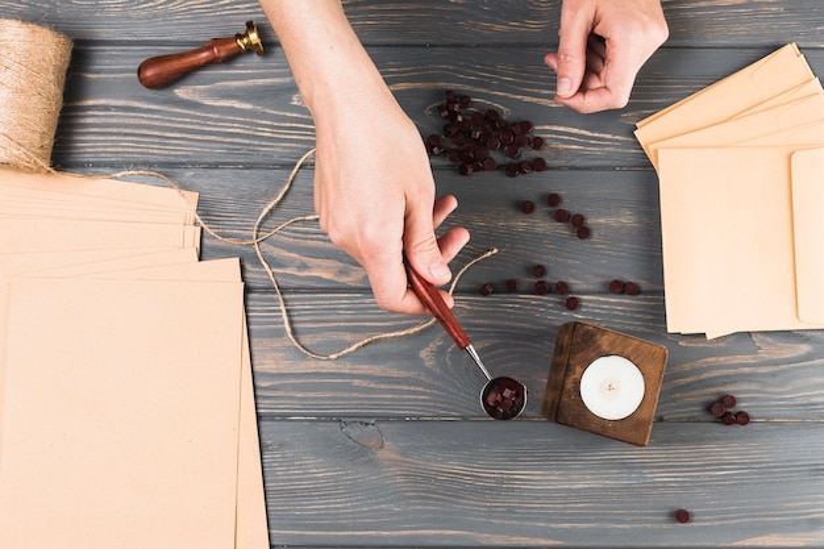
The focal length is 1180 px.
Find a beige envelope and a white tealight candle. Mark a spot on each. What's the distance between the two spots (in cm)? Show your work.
Beige envelope: at (728, 98), depth ≈ 76.3 cm
White tealight candle: at (612, 387), depth ≈ 69.9 cm
Difference across the image ≈ 20.0 cm
Depth difference = 76.3 - 69.9 = 6.4 cm
Straight-line distance = sqrt(difference across the image^2 + depth difference^2) = sqrt(20.0^2 + 6.4^2) = 21.0 cm
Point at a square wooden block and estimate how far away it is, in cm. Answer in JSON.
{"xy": [574, 367], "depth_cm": 71.1}
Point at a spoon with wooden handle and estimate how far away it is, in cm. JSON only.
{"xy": [495, 387], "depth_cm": 71.4}
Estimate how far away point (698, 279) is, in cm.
75.0
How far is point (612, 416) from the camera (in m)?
0.702
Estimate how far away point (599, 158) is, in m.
0.768
